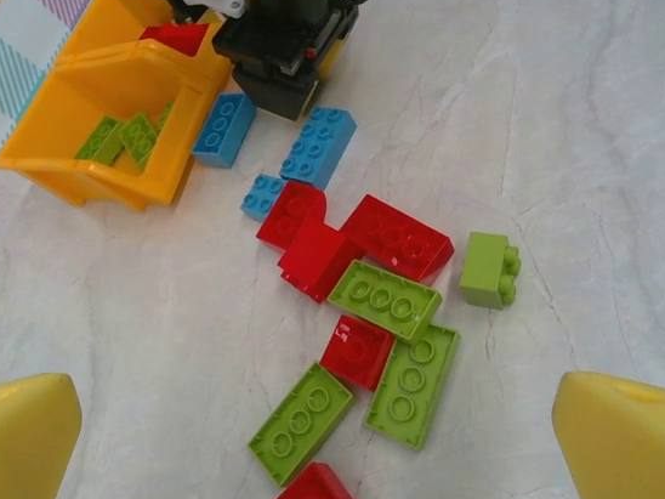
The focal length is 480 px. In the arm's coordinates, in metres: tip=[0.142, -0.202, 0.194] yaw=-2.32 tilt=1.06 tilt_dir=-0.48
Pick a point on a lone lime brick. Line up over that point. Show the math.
Lone lime brick: pixel (489, 270)
Where the gripper would land: (471, 461)
Error right in the image ~ 0.029 m
Error up in the image ~ 0.085 m
Image right, in the arm's axes = (cos(yaw), sin(yaw)) = (cos(-2.32), sin(-2.32)) = (-0.681, -0.732)
Image up, in the arm's axes = (-sin(yaw), cos(yaw)) = (0.732, -0.681)
Move = error right * image right + error up * image up = 0.029 * (-0.681, -0.732) + 0.085 * (0.732, -0.681) = (0.042, -0.079) m
Goal = tip + move = (0.142, -0.202) + (0.042, -0.079) = (0.184, -0.281) m
Length of the move = sqrt(0.042**2 + (-0.079)**2) = 0.089 m
Lined up already (within 0.02 m)? 0.089 >= 0.02, so no
